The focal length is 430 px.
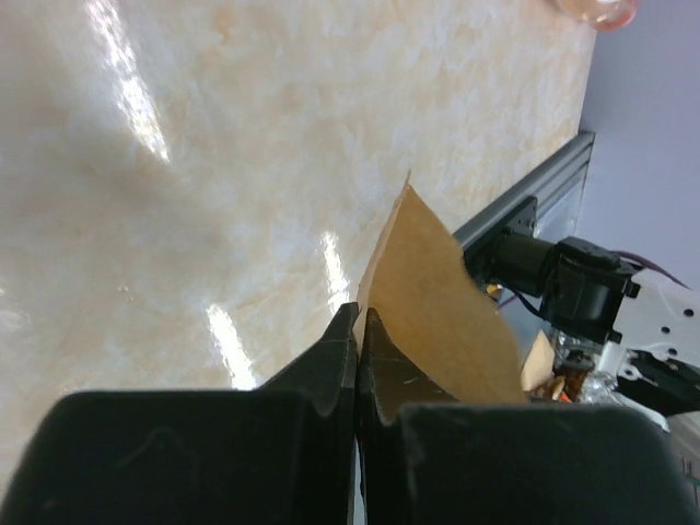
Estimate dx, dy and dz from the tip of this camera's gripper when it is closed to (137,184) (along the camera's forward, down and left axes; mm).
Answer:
(33, -53, 95)

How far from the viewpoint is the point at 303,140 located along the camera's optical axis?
241mm

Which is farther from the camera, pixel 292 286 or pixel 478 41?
pixel 478 41

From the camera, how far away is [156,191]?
19.0 centimetres

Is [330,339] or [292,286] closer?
[330,339]

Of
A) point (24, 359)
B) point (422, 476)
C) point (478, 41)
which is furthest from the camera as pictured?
point (478, 41)

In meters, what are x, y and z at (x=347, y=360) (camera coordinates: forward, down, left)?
(0.095, 0.022, 0.002)

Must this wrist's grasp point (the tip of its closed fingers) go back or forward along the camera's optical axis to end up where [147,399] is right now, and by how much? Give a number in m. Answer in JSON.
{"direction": "back", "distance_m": 0.115}

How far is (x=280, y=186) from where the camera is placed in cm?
24.0

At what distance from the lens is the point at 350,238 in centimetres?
30.2

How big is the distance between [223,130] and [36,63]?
2.95 inches

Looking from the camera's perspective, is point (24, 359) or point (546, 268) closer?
point (24, 359)

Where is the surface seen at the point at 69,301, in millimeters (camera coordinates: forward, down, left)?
(177, 16, 120)

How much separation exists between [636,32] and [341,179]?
20.46 inches

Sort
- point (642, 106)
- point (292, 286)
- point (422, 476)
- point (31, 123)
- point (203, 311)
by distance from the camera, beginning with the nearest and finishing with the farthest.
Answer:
1. point (422, 476)
2. point (31, 123)
3. point (203, 311)
4. point (292, 286)
5. point (642, 106)

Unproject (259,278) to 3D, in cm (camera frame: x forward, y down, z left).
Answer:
(25.1, 0.9, 5.6)

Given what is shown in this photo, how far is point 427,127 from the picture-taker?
1.064ft

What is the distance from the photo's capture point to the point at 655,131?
0.590 m

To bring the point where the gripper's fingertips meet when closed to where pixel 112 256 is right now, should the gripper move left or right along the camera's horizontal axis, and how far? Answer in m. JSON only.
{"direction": "left", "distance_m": 0.107}

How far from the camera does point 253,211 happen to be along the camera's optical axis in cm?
23.2

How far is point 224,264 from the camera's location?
23.0 centimetres

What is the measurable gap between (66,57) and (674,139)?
2.289 ft

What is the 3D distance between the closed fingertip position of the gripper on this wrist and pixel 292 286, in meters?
0.132

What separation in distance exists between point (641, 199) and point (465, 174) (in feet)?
1.388

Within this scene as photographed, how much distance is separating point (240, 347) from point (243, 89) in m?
0.145

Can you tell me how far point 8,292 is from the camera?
0.160 m

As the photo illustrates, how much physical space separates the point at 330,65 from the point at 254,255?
0.377 ft
